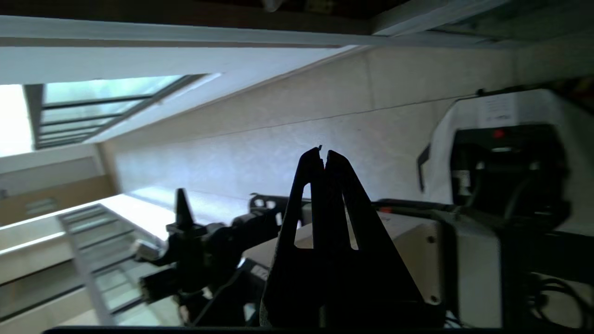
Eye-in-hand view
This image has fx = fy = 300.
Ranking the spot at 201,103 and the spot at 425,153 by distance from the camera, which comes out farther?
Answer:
The spot at 201,103
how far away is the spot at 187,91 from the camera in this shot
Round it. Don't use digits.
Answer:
One hundred ninety-six centimetres
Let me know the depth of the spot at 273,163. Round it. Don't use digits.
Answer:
Two hundred thirty-one centimetres
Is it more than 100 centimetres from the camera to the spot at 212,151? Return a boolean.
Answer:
True
